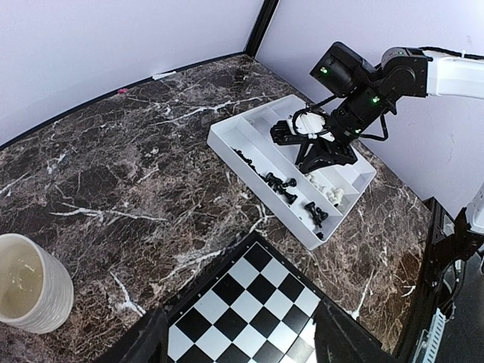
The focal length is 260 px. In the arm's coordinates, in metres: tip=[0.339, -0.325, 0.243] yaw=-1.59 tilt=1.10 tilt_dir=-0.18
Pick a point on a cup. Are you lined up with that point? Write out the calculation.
Cup: pixel (35, 283)
Going straight down, the gripper lands at: (181, 341)
Gap right in the image: about -0.187 m
Gap up in the image: about 0.033 m
Image right, in the arm's axes = (cos(yaw), sin(yaw)) = (cos(-1.59), sin(-1.59)) = (-0.019, -1.000)
Image up, in the arm's axes = (-sin(yaw), cos(yaw)) = (1.000, -0.019)
Move = gap right * image right + gap up * image up = -0.187 * (-0.019, -1.000) + 0.033 * (1.000, -0.019) = (0.037, 0.186) m
Goal = tip + move = (0.339, -0.325) + (0.037, 0.186) = (0.376, -0.139) m
Distance to move = sqrt(0.037^2 + 0.186^2) = 0.190 m
Lined up (within 0.02 m)? 0.190 >= 0.02, so no
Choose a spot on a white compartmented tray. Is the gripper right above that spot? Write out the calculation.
White compartmented tray: pixel (244, 132)
Going straight down, the gripper lands at: (181, 341)
Gap right in the image: about 0.077 m
Gap up in the image: about 0.352 m
Image right, in the arm's axes = (cos(yaw), sin(yaw)) = (cos(-1.59), sin(-1.59)) = (-0.019, -1.000)
Image up, in the arm's axes = (-sin(yaw), cos(yaw)) = (1.000, -0.019)
Move = gap right * image right + gap up * image up = 0.077 * (-0.019, -1.000) + 0.352 * (1.000, -0.019) = (0.351, -0.084) m
Goal = tip + move = (0.339, -0.325) + (0.351, -0.084) = (0.690, -0.409) m
Distance to move = sqrt(0.351^2 + (-0.084)^2) = 0.361 m
Lined up (within 0.02 m)? 0.361 >= 0.02, so no
